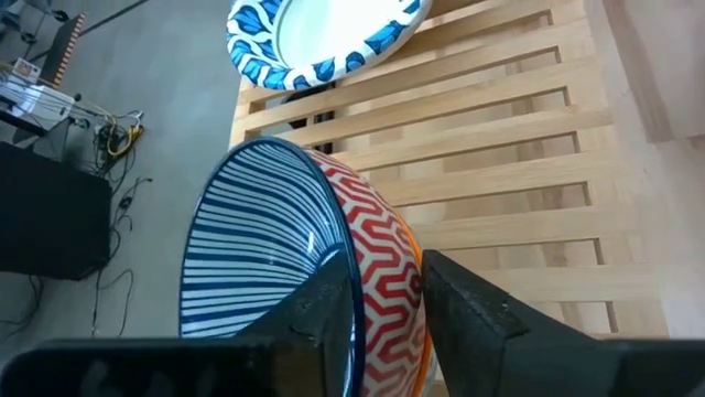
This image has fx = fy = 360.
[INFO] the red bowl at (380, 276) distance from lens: 95 millimetres
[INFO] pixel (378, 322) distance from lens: 91 millimetres
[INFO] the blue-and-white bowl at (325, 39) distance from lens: 258 millimetres
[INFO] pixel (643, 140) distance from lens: 301 millimetres
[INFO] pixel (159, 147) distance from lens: 2111 millimetres
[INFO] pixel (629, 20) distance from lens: 339 millimetres
